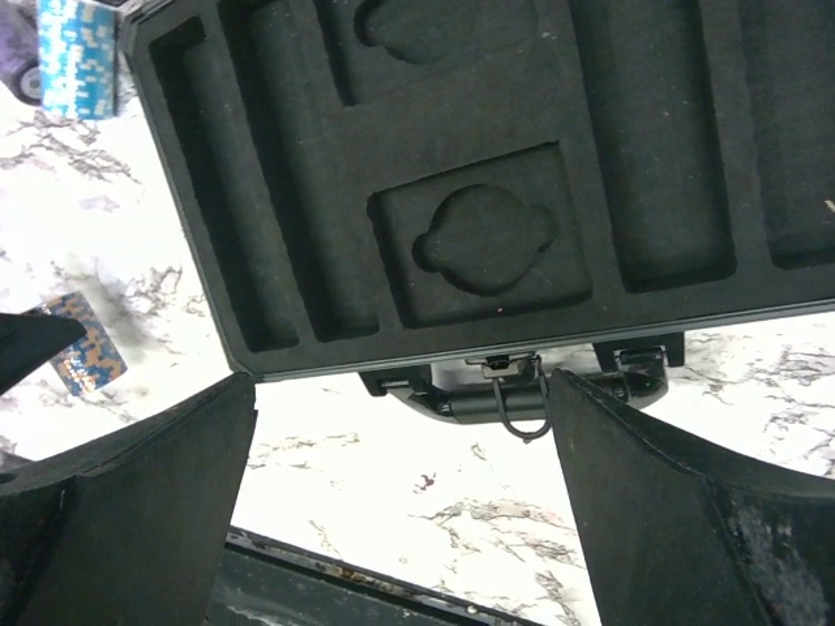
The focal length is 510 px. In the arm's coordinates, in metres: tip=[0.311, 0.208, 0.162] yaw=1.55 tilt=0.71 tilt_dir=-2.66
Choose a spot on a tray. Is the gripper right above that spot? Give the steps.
Tray: at (422, 181)
Where the gripper would land: (495, 304)
Gap right in the image ~ -0.033 m
Gap up in the image ~ 0.056 m
Image right, in the arm's axes = (cos(yaw), sin(yaw)) = (cos(1.55), sin(1.55)) = (0.021, 1.000)
Image up, in the arm's axes = (-sin(yaw), cos(yaw)) = (-1.000, 0.021)
Move = gap right * image right + gap up * image up = -0.033 * (0.021, 1.000) + 0.056 * (-1.000, 0.021) = (-0.057, -0.032) m
Goal = tip + move = (0.311, 0.208) + (-0.057, -0.032) = (0.254, 0.176) m
Length of the move = sqrt((-0.057)**2 + (-0.032)**2) = 0.065 m
Lined up (within 0.02 m)? 0.065 >= 0.02, so no
